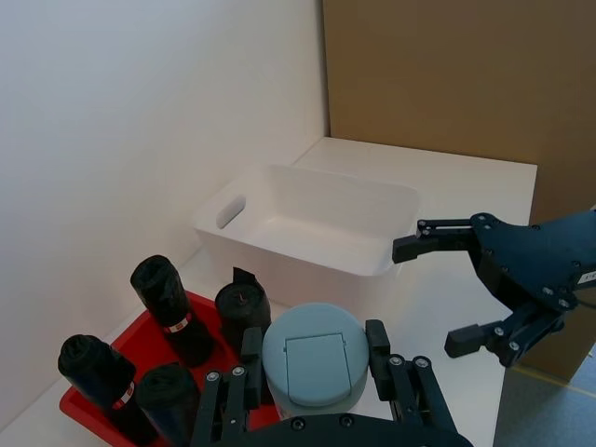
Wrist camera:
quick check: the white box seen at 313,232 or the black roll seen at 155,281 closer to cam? The black roll is nearer.
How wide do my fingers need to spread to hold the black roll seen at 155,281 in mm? Close to 37mm.
